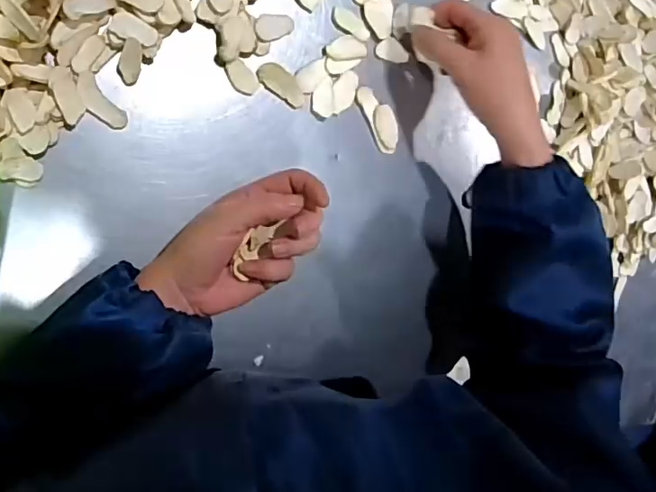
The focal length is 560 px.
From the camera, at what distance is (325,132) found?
420 millimetres

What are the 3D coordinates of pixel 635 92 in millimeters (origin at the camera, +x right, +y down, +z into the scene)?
(330, -148, 500)

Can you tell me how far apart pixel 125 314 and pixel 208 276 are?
60 millimetres

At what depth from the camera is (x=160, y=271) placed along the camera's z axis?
13.92 inches

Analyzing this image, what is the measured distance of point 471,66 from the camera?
368mm

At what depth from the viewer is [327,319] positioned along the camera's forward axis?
44.8 cm

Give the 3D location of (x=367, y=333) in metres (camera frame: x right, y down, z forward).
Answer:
(0.035, 0.073, 0.463)

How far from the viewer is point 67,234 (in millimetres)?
359

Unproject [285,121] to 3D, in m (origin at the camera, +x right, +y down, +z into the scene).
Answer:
(-0.030, -0.092, 0.406)

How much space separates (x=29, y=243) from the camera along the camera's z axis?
35.0 centimetres

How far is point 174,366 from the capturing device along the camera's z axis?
0.360 metres

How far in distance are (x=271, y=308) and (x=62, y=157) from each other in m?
0.192

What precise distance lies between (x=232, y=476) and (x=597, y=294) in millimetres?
307

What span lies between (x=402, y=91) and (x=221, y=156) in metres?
0.161

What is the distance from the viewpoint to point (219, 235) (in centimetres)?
34.6

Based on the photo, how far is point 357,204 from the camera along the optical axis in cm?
44.2
